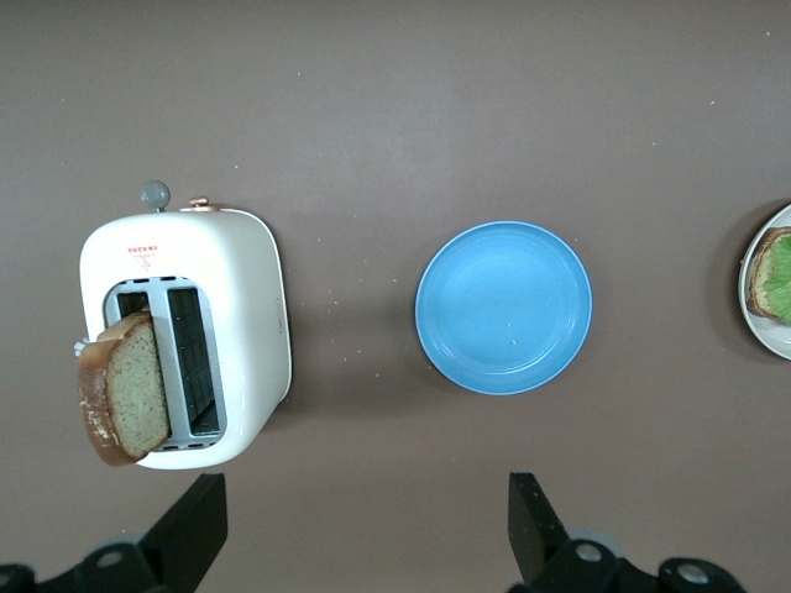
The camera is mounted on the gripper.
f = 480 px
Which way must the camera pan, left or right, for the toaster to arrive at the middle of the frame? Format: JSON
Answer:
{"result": "left"}
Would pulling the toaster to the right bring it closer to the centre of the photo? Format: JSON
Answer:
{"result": "yes"}
